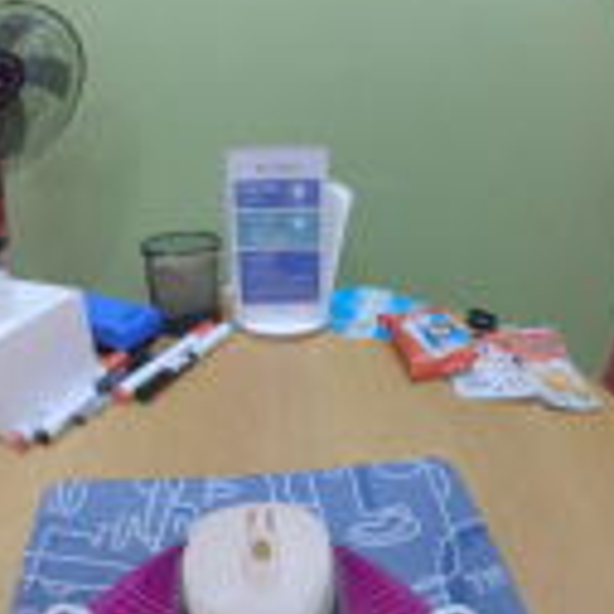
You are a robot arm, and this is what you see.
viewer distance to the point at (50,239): 119.7 centimetres.
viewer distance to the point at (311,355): 43.4 centimetres.
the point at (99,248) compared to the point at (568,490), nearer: The point at (568,490).
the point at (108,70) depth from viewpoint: 99.5 centimetres.
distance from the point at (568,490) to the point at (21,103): 108.4 centimetres.
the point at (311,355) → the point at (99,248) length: 105.5 centimetres.
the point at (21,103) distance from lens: 67.3 centimetres.
